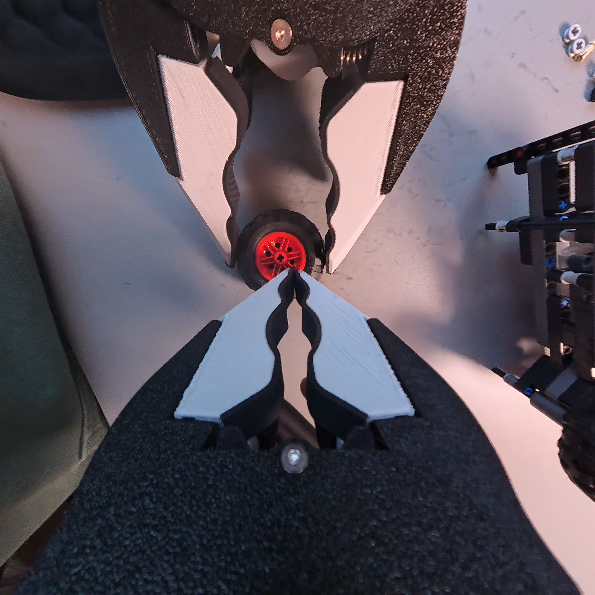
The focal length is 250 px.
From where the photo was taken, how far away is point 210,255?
6.73 inches

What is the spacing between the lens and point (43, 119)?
0.15 meters

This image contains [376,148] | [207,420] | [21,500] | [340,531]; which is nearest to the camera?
[340,531]

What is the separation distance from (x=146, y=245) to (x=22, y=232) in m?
0.06

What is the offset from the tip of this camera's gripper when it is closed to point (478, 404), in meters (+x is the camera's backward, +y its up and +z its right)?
(-0.062, -0.107, 0.155)

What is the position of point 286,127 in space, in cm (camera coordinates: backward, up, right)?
(-15.6, 10.6, -0.7)

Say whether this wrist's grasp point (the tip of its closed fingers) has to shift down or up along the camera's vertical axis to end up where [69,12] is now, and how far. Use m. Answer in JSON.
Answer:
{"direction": "up", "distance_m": 0.123}

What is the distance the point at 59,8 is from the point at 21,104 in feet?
0.19

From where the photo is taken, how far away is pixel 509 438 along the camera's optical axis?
0.739ft

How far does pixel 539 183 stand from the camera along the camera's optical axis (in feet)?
0.45

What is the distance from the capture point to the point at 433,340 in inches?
7.78

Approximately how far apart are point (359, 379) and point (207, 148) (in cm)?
10.1

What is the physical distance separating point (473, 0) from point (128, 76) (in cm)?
20.0

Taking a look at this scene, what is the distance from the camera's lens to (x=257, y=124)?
0.15 metres

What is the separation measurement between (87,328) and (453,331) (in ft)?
0.89

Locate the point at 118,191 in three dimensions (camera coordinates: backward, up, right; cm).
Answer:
(-15.8, 6.7, -11.3)

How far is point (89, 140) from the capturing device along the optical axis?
150mm

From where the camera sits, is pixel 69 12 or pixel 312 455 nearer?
pixel 312 455

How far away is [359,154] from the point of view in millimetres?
97

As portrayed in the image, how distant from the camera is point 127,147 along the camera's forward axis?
15.3 cm

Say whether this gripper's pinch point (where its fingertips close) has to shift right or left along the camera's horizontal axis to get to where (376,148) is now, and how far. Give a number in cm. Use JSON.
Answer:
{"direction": "right", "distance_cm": 3.0}

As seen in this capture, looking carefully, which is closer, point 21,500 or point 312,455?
point 312,455

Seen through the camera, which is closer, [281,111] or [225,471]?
[225,471]

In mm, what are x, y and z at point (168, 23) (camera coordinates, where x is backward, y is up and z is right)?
(-71, 78, -37)

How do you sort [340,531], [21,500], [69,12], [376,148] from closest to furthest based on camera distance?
1. [340,531]
2. [376,148]
3. [69,12]
4. [21,500]

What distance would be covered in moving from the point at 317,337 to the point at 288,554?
61 millimetres

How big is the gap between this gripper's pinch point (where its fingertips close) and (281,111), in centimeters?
10.1
